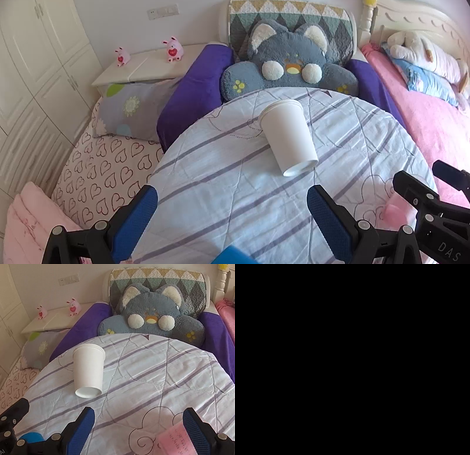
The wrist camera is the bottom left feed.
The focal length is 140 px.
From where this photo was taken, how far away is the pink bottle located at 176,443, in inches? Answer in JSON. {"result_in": 5.3}
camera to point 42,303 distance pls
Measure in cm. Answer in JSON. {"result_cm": 142.0}
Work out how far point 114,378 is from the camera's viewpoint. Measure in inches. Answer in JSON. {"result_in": 11.5}
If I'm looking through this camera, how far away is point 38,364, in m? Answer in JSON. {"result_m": 0.999}
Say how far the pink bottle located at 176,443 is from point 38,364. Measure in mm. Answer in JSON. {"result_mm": 1135}
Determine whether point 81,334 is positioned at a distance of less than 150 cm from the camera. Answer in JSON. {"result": true}
